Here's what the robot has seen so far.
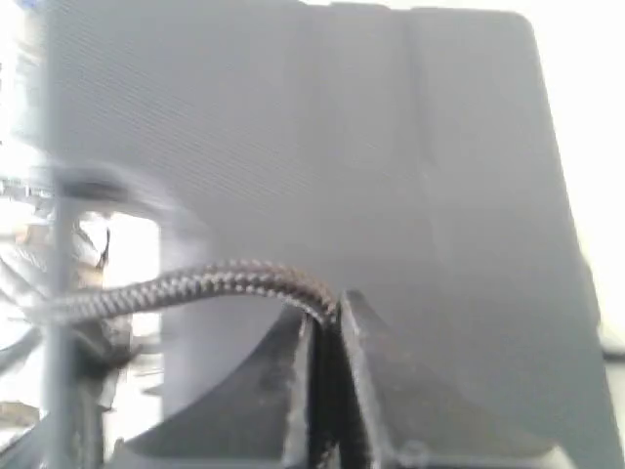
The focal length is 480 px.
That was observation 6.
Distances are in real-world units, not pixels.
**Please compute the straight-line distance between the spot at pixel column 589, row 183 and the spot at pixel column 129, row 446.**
approximately 23.5 centimeters

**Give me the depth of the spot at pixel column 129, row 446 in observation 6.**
approximately 5.5 centimeters

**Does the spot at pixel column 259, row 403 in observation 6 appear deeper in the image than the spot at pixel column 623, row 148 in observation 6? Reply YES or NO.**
NO

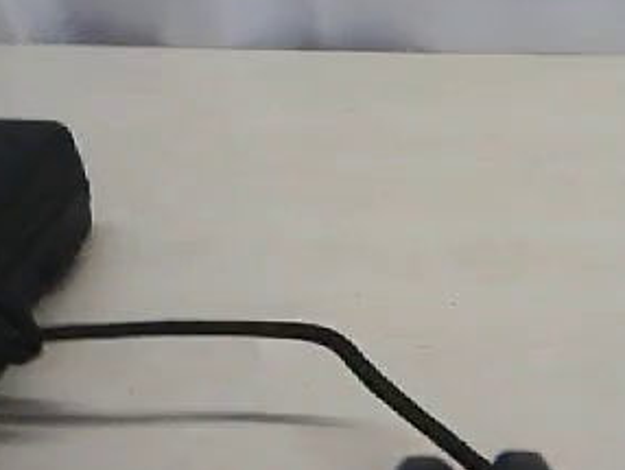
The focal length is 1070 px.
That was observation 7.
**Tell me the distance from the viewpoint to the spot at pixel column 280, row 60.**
approximately 72.6 centimeters

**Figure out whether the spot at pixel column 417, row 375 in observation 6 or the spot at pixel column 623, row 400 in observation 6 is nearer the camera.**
the spot at pixel column 417, row 375 in observation 6

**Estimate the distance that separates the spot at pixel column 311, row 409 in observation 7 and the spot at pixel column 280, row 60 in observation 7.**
approximately 35.2 centimeters

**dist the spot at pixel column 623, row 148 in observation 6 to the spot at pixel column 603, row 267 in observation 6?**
approximately 5.5 centimeters

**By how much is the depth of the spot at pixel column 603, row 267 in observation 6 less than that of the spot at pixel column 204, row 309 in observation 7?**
26.7 centimeters

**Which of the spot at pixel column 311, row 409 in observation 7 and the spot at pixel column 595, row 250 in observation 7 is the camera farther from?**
the spot at pixel column 595, row 250 in observation 7

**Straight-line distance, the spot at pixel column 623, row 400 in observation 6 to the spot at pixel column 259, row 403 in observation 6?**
approximately 21.4 centimeters

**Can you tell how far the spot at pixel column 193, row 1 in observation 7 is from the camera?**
approximately 73.7 centimeters

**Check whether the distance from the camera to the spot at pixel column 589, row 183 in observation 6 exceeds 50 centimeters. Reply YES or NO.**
NO

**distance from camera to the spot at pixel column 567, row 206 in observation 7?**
approximately 53.7 centimeters

